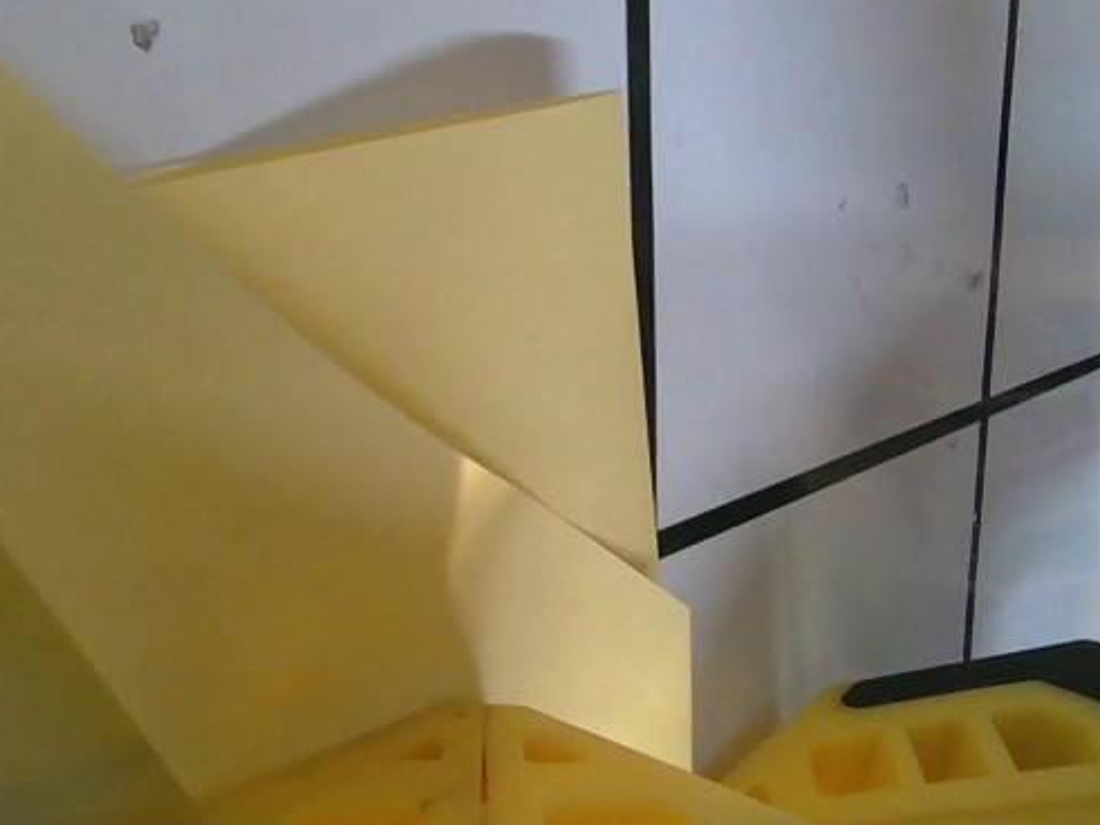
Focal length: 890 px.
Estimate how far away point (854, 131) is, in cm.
12.8
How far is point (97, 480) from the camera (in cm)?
6.6
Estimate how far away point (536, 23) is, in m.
0.089
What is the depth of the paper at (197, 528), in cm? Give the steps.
Actual size ≈ 3.0 cm
Endpoints: (92, 662), (330, 362)
Size in pixels = √((330 - 92)² + (662 - 362)²) = 383 px
Distance from the camera = focal length × actual size / size in pixels = 890 × 3.0 / 383 = 7.0 cm
